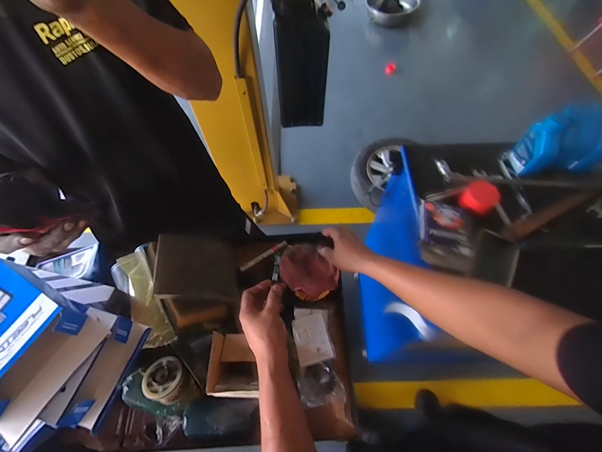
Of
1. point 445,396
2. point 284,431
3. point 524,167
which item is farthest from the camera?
point 445,396

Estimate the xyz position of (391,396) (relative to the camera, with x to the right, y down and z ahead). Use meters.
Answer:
(0.396, 0.748, 1.274)

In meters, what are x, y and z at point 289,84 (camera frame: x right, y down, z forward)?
(-0.045, -0.552, 1.133)

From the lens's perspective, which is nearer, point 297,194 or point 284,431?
point 284,431

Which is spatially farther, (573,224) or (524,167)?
(524,167)

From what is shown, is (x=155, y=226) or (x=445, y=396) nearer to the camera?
(x=155, y=226)

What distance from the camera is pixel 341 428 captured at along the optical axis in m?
0.570

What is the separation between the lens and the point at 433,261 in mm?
599

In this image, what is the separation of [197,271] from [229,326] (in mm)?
140

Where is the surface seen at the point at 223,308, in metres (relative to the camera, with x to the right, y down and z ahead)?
(-0.170, 0.178, 0.632)

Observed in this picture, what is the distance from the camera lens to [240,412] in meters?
0.581

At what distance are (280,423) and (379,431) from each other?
90.5 centimetres

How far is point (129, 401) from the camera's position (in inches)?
23.09

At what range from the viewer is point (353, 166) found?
1776 millimetres

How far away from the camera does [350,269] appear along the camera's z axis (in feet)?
1.802

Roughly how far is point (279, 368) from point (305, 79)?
1024 millimetres

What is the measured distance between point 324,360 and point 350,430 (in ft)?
0.434

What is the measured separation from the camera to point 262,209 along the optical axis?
1.676 meters

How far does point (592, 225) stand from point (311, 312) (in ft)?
2.011

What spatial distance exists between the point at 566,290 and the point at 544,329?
1.145 feet

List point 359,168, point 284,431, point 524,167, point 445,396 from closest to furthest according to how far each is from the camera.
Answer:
point 284,431, point 524,167, point 445,396, point 359,168

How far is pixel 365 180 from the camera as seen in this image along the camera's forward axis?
175.6 centimetres

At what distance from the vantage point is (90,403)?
0.485 metres
